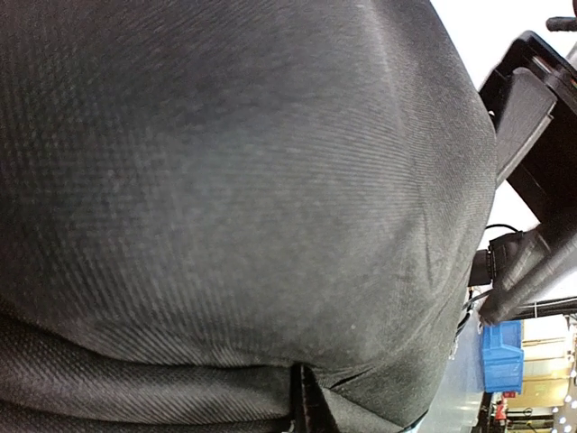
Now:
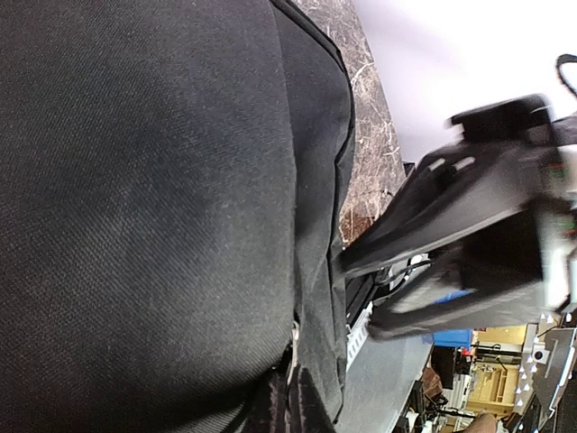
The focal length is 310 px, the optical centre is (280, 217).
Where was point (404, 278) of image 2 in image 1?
[468, 312]
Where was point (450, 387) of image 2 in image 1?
out of view
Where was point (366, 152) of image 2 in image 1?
hidden
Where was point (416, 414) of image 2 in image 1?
out of view
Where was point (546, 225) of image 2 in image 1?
out of view
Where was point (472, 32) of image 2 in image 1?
hidden
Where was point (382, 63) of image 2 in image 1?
hidden
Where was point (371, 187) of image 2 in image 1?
hidden
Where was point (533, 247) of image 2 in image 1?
out of view
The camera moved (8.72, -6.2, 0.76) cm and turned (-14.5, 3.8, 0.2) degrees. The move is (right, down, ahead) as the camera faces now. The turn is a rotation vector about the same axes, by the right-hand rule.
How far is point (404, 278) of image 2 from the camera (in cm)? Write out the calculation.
In image 1: (468, 312)
Lens distortion: too large to triangulate
Depth: about 50.6 cm
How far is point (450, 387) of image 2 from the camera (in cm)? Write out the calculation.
In image 1: out of view, so can't triangulate
Depth: about 308.5 cm
